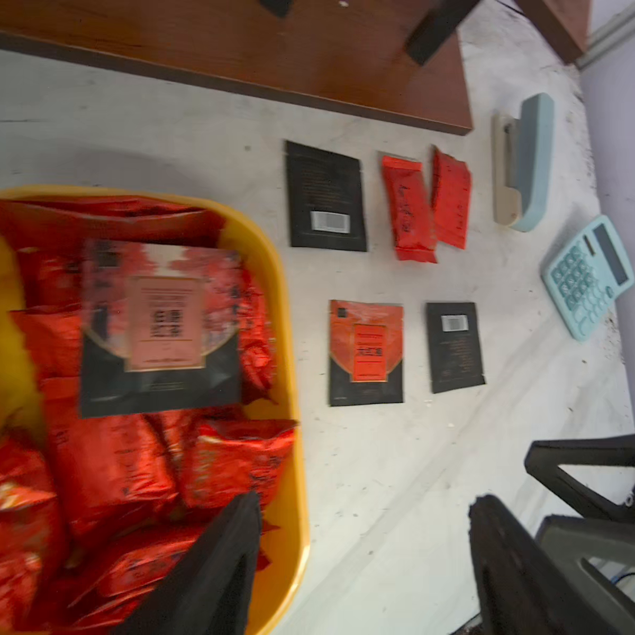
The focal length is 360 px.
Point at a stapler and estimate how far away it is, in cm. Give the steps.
Pixel: (521, 137)
Opposite edges: (520, 230), (523, 101)
Apparent size = √((523 − 520)² + (230 − 101)²) = 129 px
True size ≈ 15.1 cm
Depth = focal length × true size / apparent size = 360 × 15.1 / 129 = 42.1 cm
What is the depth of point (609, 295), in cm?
54.1
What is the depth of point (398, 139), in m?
0.387
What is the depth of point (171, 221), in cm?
20.1
